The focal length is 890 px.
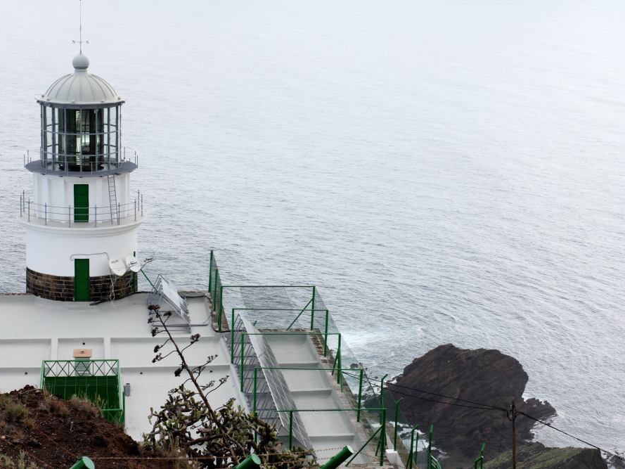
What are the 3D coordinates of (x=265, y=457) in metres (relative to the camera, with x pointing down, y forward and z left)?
(4.00, 15.89, 0.85)

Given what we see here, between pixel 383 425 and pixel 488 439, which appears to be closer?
pixel 383 425

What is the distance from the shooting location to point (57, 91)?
30565mm

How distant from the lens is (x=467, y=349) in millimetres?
61762

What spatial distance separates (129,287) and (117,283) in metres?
0.77

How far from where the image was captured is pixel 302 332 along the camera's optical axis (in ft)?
99.5

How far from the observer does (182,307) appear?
31570 mm

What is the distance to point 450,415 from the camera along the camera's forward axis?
56.9 meters

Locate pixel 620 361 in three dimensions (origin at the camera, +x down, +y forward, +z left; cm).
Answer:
(1007, 7074, -2449)

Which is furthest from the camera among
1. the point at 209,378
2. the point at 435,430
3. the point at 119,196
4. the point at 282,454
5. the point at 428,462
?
the point at 435,430

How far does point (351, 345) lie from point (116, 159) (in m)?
34.0

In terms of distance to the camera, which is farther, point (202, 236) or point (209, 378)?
point (202, 236)

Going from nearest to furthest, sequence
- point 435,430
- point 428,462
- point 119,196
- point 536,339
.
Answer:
point 428,462, point 119,196, point 435,430, point 536,339

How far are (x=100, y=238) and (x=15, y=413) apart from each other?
600 inches

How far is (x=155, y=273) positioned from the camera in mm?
69041

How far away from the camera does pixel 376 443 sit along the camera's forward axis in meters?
22.4

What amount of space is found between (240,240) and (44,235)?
4812 centimetres

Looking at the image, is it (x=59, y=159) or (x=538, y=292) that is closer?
(x=59, y=159)

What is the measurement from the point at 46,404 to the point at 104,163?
15395mm

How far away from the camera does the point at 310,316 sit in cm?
3145

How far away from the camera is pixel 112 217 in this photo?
31.4 meters

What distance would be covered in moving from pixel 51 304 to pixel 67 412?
49.0ft

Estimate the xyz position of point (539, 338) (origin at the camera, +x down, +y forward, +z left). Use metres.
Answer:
(8.19, 69.91, -17.87)
